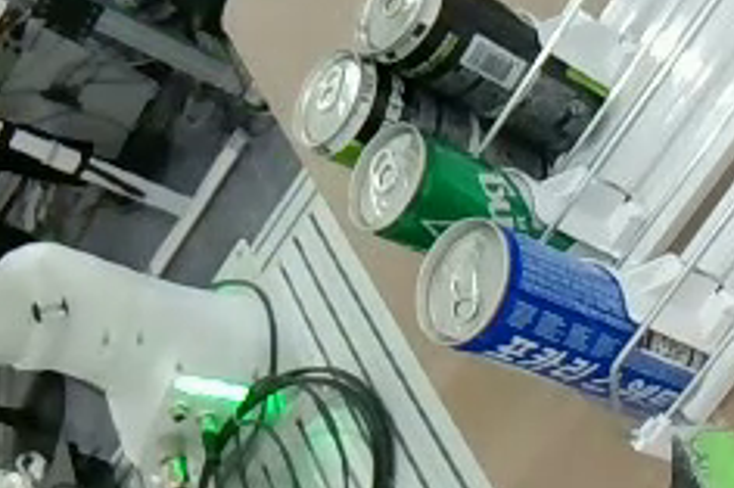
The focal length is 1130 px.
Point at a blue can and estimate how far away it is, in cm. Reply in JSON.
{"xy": [508, 299], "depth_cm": 41.9}
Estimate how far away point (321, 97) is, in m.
0.56
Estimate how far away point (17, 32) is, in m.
3.25
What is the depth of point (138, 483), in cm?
114.2
